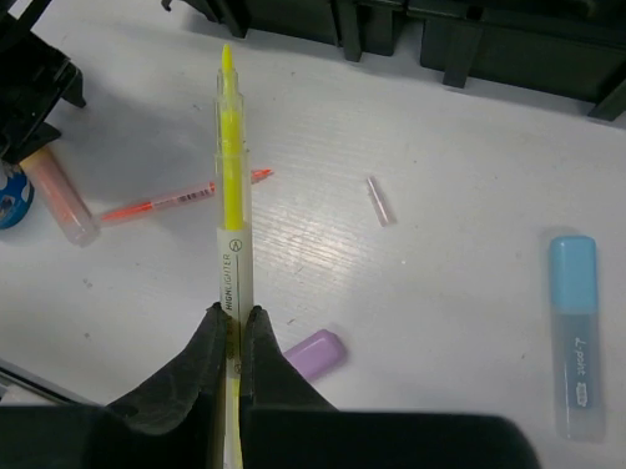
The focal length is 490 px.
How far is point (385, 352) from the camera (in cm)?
31.8
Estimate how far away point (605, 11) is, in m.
0.30
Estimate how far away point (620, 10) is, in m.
0.30
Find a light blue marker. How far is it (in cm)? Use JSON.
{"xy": [577, 338], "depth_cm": 27.7}
